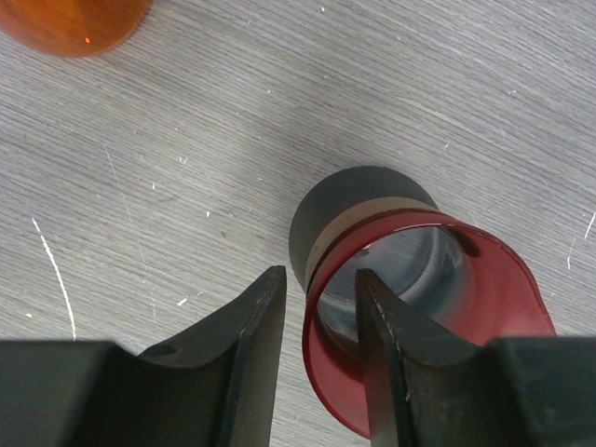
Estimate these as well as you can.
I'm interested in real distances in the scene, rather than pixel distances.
- Distance of pixel (555, 280) relative to pixel (287, 40)? Roughly is fine.
- 219 millimeters
- Distance of pixel (204, 192) relative to pixel (167, 328)? Roughly is fine.
- 89 millimeters
- Distance of pixel (47, 188) relative to pixel (310, 102)? Roughly is fine.
- 159 millimeters
- What distance is pixel (25, 71) from the camera at? Roughly is fine.
- 229 millimeters
- Give me the range from the camera to pixel (287, 40). Roughly is fine.
- 223 millimeters
- I'd like the distance from the camera to pixel (167, 328). Roughly is fine.
- 255 millimeters
- Depth reading at pixel (310, 102)? Roughly is fine.
- 228 millimeters
